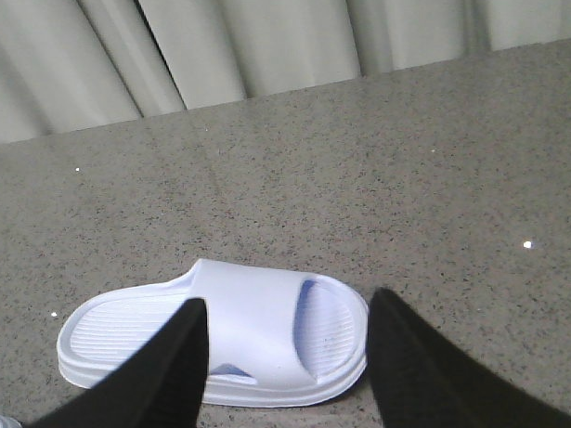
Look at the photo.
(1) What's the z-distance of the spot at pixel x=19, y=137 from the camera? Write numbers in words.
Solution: Thirty-one inches
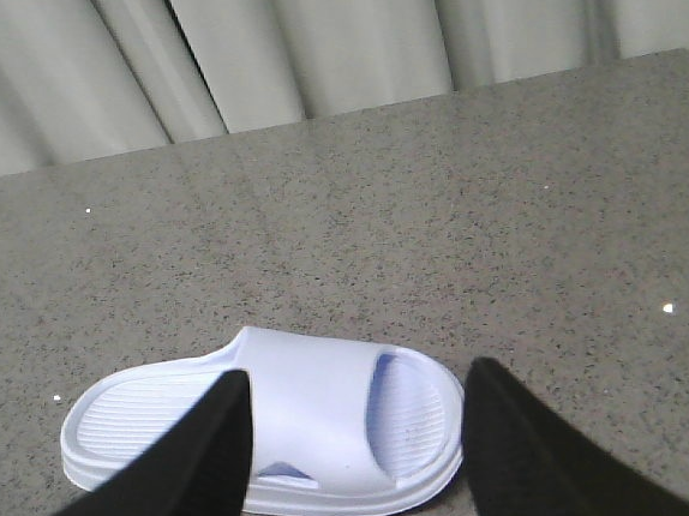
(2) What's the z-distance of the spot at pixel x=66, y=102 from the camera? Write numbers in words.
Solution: Twenty-eight inches
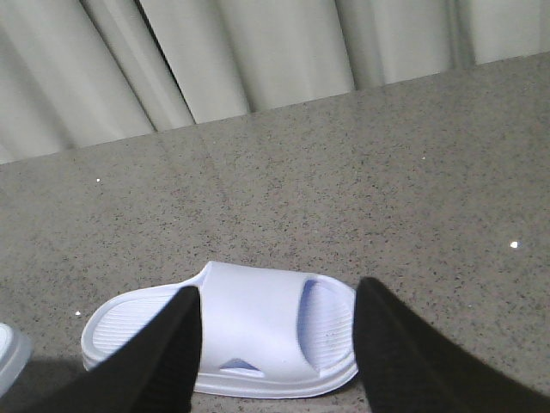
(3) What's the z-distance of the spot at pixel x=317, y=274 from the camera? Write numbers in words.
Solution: Fourteen inches
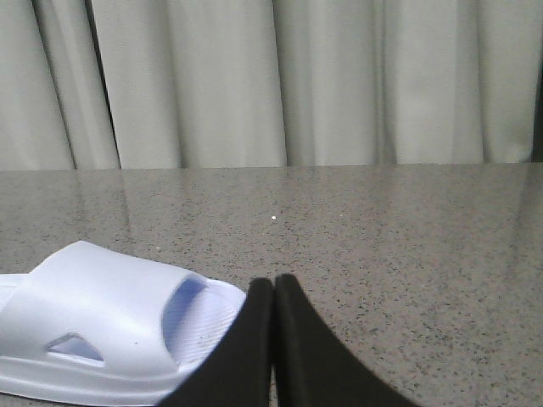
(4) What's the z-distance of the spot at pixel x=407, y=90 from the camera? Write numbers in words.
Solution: Twenty-four inches
